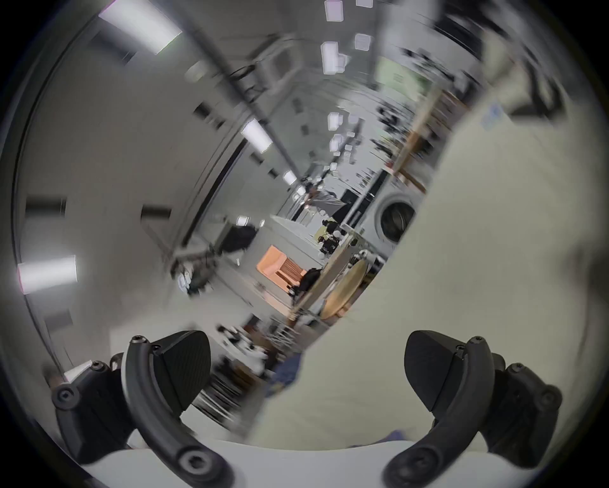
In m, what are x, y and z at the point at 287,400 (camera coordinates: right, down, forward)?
(-0.077, 0.694, 0.607)

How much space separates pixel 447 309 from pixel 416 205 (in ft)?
4.128

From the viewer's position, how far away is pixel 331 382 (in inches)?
19.94

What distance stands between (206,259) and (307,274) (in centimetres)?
540.2

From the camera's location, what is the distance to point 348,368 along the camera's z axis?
0.504m

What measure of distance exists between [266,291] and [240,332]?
9.868 ft

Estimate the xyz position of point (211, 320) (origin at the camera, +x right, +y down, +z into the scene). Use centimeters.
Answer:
(-271.5, 222.0, 452.7)

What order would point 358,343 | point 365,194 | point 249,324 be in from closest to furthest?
point 358,343 → point 365,194 → point 249,324

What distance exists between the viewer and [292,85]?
5.389 metres

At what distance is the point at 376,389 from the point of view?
0.329 metres

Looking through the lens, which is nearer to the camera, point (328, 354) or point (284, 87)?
point (328, 354)

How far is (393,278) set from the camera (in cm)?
70.3

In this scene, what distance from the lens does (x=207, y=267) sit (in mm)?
5490

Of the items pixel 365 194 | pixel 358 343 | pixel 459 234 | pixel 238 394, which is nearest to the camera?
pixel 459 234

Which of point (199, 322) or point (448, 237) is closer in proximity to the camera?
point (448, 237)

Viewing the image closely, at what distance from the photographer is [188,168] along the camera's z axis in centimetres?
434.6

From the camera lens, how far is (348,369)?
49.8 cm

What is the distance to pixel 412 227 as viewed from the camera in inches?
32.92

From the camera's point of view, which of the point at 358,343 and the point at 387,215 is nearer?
the point at 358,343

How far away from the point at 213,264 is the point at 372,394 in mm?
6533

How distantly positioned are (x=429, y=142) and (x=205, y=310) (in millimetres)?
7381

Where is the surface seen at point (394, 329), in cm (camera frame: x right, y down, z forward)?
(27.0, 25.7, 46.5)

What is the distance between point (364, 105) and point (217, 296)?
27.923 feet
